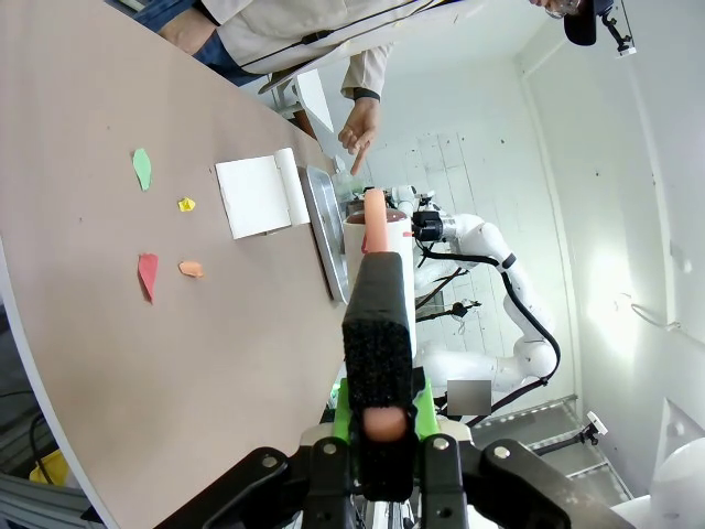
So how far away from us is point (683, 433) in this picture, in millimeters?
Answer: about 1855 mm
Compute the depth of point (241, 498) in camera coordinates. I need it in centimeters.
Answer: about 8.1 cm
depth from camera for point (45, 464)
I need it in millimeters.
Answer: about 623 mm
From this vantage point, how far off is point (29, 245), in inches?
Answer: about 7.3 in
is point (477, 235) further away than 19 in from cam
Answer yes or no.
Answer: yes
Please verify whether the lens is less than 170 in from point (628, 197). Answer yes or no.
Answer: yes
